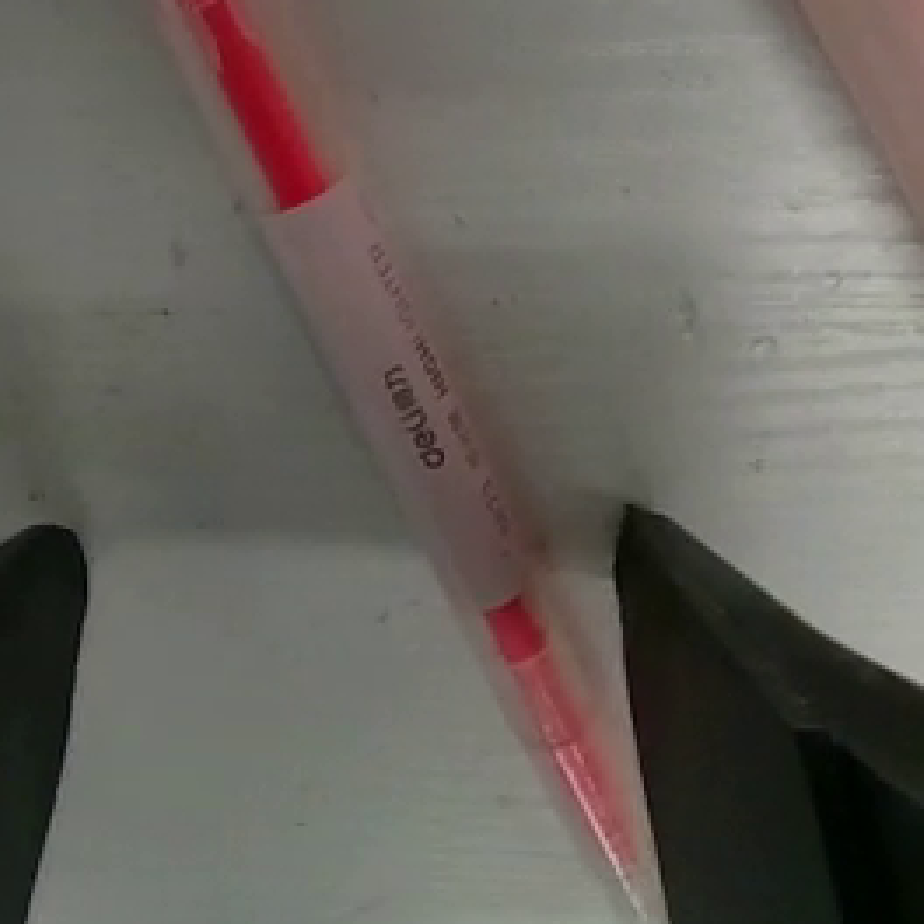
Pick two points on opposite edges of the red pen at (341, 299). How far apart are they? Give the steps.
Physical size ≈ 1.1 cm
Edges: (306, 317), (400, 270)
Size in the image = √((400 − 306)² + (317 − 270)²) = 105 px
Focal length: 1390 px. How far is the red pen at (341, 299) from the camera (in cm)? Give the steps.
Depth = focal length × physical size ÷ size in the image = 1390 × 1.1 ÷ 105 = 14.6 cm
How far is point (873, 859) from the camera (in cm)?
7.1
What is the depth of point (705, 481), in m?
0.147
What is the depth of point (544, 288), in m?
0.137
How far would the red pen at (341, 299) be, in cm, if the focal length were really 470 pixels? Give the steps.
Depth = focal length × physical size ÷ size in the image = 470 × 1.1 ÷ 105 = 4.9 cm
